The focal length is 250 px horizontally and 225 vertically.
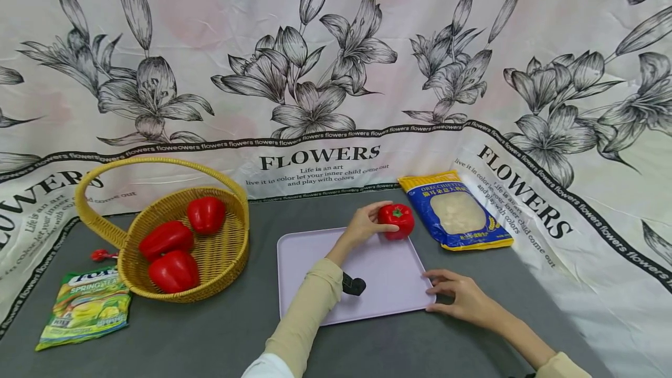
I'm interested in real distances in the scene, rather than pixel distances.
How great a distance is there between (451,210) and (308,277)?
43.6 cm

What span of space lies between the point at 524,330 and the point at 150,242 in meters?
0.665

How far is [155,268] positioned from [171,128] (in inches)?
11.54

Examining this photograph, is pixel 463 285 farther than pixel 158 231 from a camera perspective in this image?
No

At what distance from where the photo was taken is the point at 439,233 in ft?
1.992

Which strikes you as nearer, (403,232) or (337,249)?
(337,249)

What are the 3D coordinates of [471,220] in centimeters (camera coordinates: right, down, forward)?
(34.5, 8.3, 62.7)

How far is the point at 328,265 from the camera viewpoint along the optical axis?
41.5cm

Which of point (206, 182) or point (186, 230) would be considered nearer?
point (186, 230)

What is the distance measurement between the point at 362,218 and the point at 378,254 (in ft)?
0.386

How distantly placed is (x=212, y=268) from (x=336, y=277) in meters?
0.283

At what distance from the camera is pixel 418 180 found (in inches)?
28.06

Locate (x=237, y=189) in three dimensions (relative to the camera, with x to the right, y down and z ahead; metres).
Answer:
(-0.158, 0.000, 0.430)

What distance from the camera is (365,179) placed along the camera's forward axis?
2.367 ft

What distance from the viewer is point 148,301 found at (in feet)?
1.588

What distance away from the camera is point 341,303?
0.496 metres

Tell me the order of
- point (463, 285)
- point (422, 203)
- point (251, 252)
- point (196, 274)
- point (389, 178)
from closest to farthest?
1. point (463, 285)
2. point (196, 274)
3. point (251, 252)
4. point (422, 203)
5. point (389, 178)

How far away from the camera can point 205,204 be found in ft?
1.833

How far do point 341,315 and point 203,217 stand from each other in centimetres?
36.0

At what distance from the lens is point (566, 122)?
496mm

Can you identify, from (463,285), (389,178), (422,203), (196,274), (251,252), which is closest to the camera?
(463,285)

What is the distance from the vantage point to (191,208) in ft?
1.823

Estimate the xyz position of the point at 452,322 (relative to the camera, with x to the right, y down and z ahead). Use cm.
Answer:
(22.6, 27.3, 47.3)
